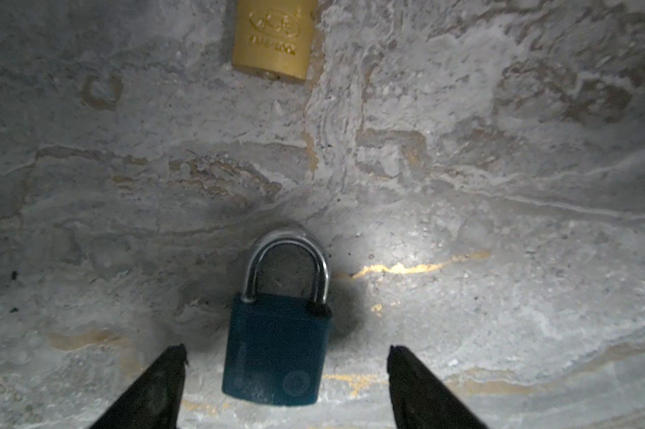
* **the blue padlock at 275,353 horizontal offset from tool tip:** Left 0.4 cm
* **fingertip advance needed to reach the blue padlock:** 0.6 cm
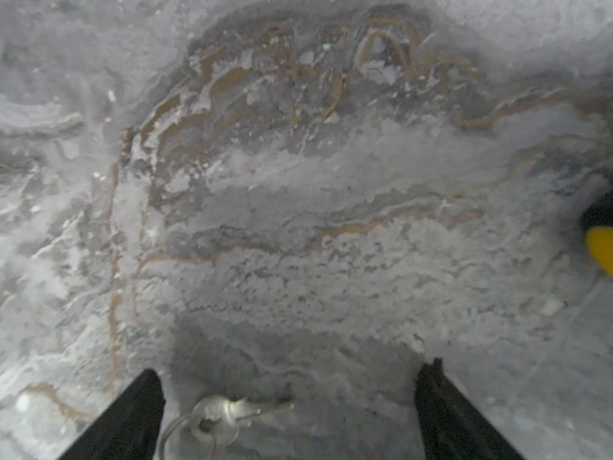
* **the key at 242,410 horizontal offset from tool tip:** Left 1.4 cm
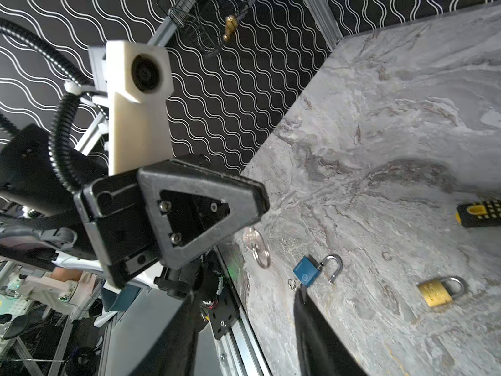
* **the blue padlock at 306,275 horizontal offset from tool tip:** Right 10.4 cm
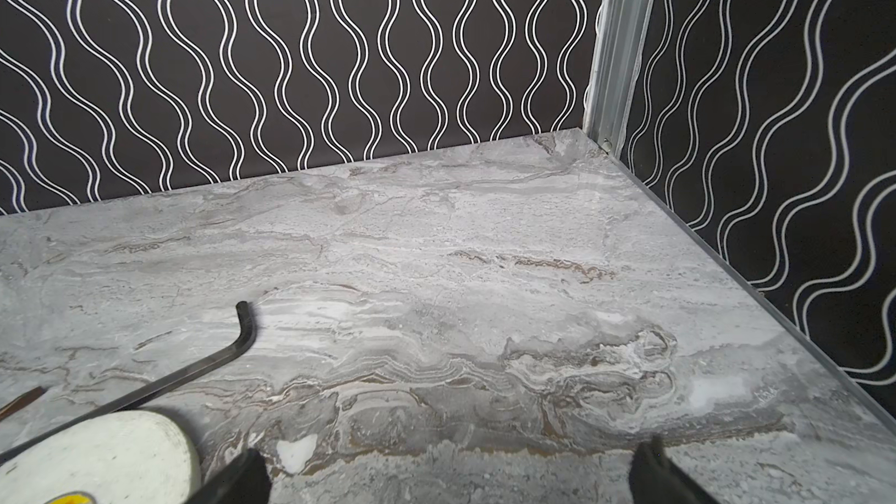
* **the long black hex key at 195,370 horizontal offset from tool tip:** Left 15.4 cm
